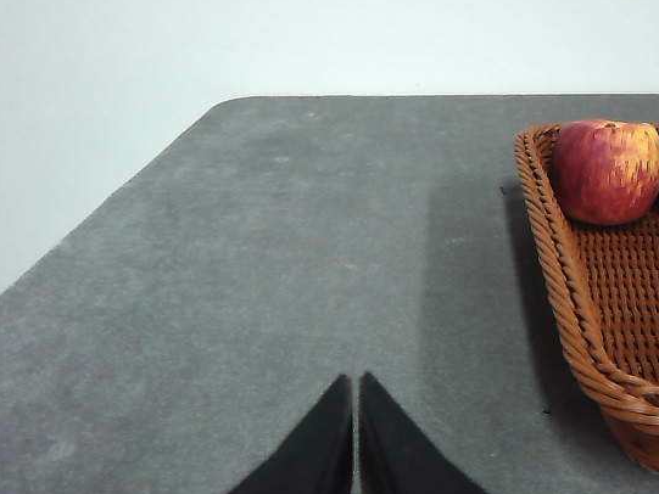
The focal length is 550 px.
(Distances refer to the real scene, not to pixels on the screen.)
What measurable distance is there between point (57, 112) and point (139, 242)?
0.477 metres

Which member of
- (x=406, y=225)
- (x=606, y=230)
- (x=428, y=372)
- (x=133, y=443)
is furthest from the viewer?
(x=406, y=225)

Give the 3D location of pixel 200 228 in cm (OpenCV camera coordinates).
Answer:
(-10.0, -1.5, 43.6)

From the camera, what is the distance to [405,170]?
50.8cm

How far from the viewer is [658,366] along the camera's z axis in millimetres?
264

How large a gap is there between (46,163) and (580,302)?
80.7 centimetres

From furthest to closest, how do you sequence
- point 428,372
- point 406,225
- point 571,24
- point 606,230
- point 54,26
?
point 54,26, point 571,24, point 406,225, point 606,230, point 428,372

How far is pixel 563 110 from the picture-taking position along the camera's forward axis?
627mm

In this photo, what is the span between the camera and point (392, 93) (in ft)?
2.335

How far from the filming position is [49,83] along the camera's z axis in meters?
0.777

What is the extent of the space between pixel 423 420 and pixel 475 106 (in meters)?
0.492

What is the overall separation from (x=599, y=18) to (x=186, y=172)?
49.8 cm

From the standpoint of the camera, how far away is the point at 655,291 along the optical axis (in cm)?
31.3

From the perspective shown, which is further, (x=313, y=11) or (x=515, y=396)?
(x=313, y=11)

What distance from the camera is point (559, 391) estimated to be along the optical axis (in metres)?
0.267

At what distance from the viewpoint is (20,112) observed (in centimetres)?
80.0

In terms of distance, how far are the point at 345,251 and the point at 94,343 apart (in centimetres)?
17.0

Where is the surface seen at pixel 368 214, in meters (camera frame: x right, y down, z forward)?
(0.031, -0.026, 0.439)

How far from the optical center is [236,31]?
70.6 cm

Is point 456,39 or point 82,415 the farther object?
point 456,39

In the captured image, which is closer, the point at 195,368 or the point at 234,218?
the point at 195,368

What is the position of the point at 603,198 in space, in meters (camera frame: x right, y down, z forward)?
(0.176, -0.031, 0.349)

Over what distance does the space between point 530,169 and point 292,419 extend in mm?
214
